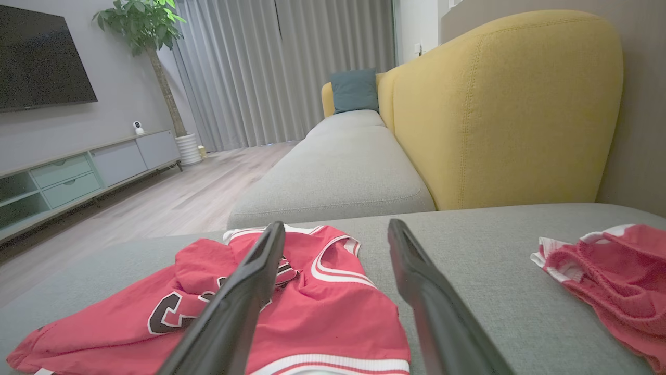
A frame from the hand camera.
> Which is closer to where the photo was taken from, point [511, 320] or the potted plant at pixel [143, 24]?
Point [511, 320]
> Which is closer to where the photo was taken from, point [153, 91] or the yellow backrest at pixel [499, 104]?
The yellow backrest at pixel [499, 104]
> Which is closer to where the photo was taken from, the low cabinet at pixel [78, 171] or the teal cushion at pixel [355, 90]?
The low cabinet
